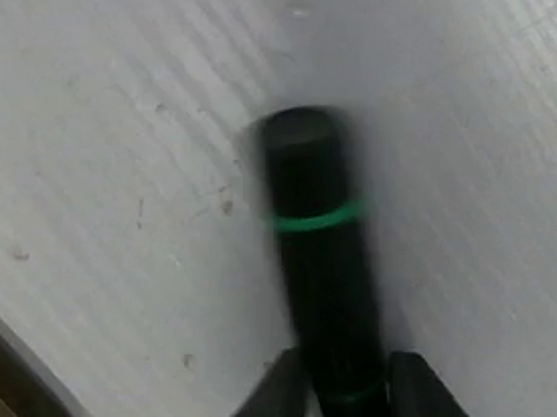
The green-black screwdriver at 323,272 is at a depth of 0.128 m.
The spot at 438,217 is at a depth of 0.132 m.
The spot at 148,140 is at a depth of 0.133 m.
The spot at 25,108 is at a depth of 0.133 m.
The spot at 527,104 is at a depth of 0.123 m.
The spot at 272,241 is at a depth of 0.138 m.
